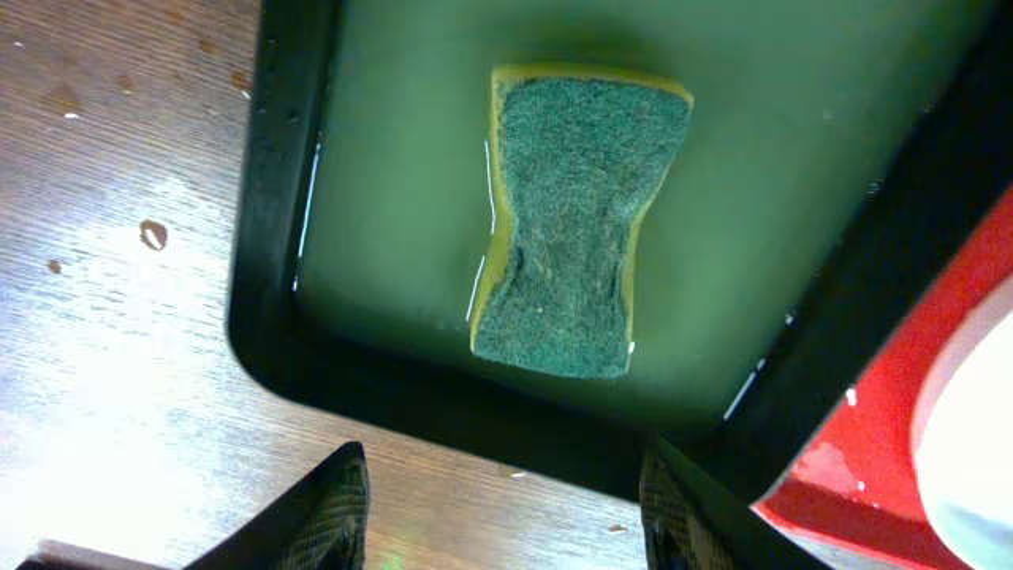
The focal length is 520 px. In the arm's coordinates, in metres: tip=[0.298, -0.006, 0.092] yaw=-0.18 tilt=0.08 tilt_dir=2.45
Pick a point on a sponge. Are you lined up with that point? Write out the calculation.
Sponge: at (589, 121)
Where the gripper would land: (522, 298)
Gap right in the image ≈ 0.018 m
Gap up in the image ≈ 0.054 m
Image right, in the arm's axes = (cos(yaw), sin(yaw)) = (cos(-0.18), sin(-0.18)) = (0.984, -0.179)
Image up, in the arm's axes = (-sin(yaw), cos(yaw)) = (0.179, 0.984)
Move = gap right × image right + gap up × image up = 0.018 × (0.984, -0.179) + 0.054 × (0.179, 0.984) = (0.027, 0.050) m
Target = tip + move = (0.298, -0.006) + (0.027, 0.050) = (0.325, 0.044) m
Length of the move = √(0.027² + 0.050²) = 0.057 m
Lined up (within 0.02 m)? 0.057 ≥ 0.02, so no
